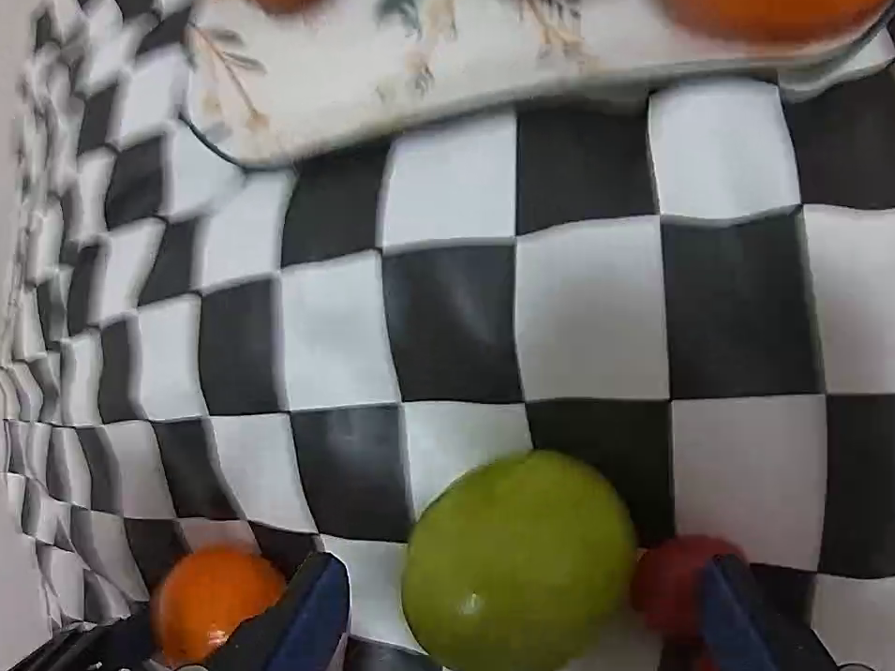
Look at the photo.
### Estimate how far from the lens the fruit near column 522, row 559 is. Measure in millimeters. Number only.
116

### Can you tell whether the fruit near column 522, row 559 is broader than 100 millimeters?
no

